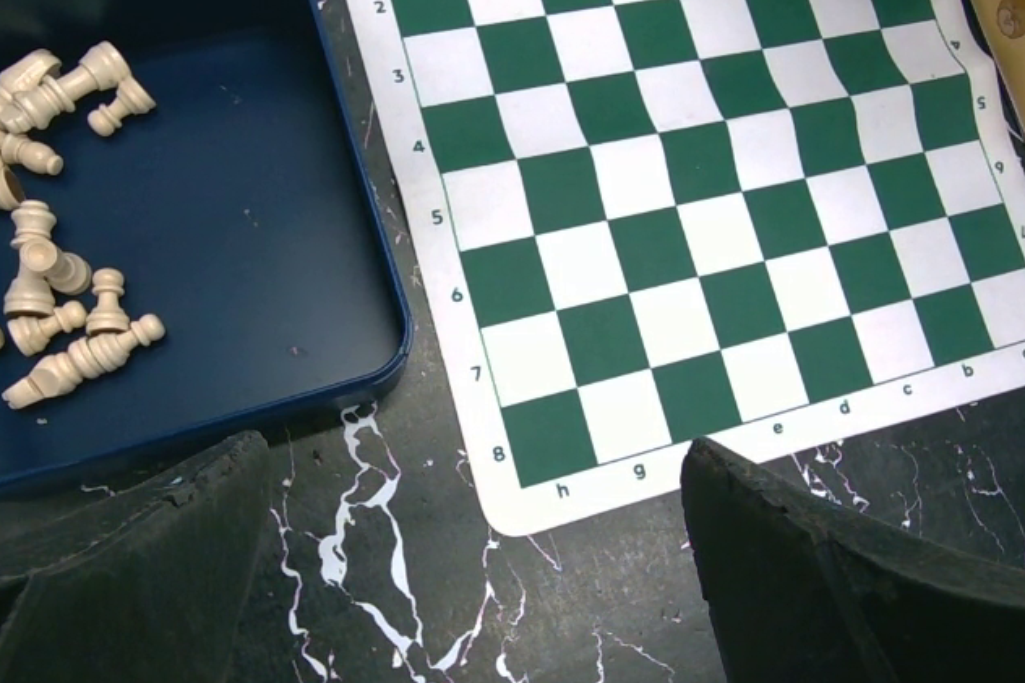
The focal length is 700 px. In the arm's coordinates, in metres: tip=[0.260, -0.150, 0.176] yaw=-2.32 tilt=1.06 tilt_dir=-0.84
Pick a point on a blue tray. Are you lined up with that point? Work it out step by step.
Blue tray: at (213, 201)
Where the gripper would land if lowered vertically: (419, 473)
Offset right in the picture ≈ -0.094 m
Offset up in the picture ≈ 0.117 m
Picture right, in the arm's axes = (cos(yaw), sin(yaw)) = (cos(-2.32), sin(-2.32)) = (-0.681, -0.732)
Picture up, in the arm's axes = (-sin(yaw), cos(yaw)) = (0.732, -0.681)
Move = offset right * picture right + offset up * picture up = -0.094 * (-0.681, -0.732) + 0.117 * (0.732, -0.681) = (0.150, -0.011) m
New position = tip + move = (0.260, -0.150) + (0.150, -0.011) = (0.410, -0.161) m
Length of the move = sqrt(0.150^2 + (-0.011)^2) = 0.150 m
Lined up (within 0.02 m)? 0.150 >= 0.02, so no
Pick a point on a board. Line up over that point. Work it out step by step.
Board: at (738, 258)
Where the gripper would land if lowered vertically: (419, 473)
Offset right in the picture ≈ 0.154 m
Offset up in the picture ≈ 0.105 m
Picture right, in the arm's axes = (cos(yaw), sin(yaw)) = (cos(-2.32), sin(-2.32)) = (-0.681, -0.732)
Picture up, in the arm's axes = (-sin(yaw), cos(yaw)) = (0.732, -0.681)
Move = offset right * picture right + offset up * picture up = 0.154 * (-0.681, -0.732) + 0.105 * (0.732, -0.681) = (-0.028, -0.184) m
New position = tip + move = (0.260, -0.150) + (-0.028, -0.184) = (0.232, -0.334) m
Length of the move = sqrt((-0.028)^2 + (-0.184)^2) = 0.186 m
Lined up to begin with (within 0.02 m)? 0.186 >= 0.02, so no
